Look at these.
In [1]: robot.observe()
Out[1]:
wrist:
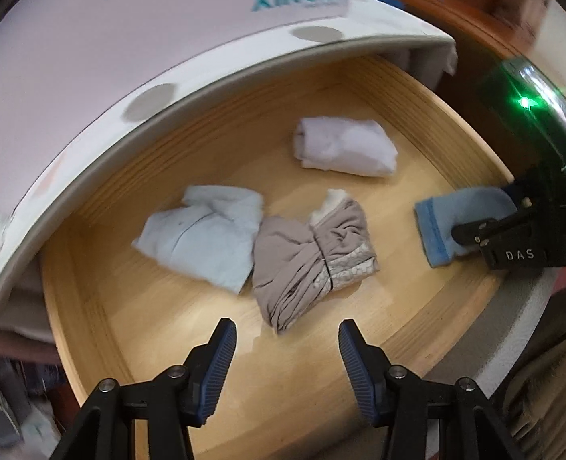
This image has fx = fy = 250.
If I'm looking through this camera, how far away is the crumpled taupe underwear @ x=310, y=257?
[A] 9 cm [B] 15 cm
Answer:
[B]
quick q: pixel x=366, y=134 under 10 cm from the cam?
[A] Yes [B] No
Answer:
[B]
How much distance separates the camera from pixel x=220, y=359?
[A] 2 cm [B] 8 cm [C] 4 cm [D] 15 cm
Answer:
[B]
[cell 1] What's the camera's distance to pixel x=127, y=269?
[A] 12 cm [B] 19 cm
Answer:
[B]
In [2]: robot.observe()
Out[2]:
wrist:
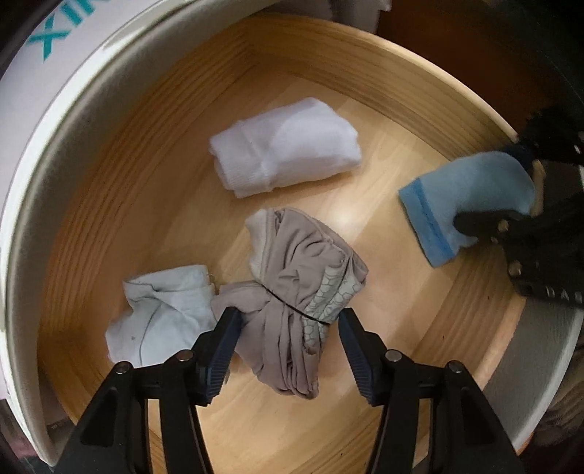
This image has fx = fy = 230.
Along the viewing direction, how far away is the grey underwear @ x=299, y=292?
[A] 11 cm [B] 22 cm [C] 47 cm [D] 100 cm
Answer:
[A]
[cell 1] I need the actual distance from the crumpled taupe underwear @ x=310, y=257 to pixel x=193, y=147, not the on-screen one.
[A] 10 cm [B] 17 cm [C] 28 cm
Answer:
[B]
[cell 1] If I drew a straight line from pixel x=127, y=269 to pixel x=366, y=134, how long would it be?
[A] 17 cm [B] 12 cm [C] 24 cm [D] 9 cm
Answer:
[C]
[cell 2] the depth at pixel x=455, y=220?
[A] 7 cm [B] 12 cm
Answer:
[B]
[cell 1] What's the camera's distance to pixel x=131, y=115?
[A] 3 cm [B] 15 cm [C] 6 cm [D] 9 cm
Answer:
[D]
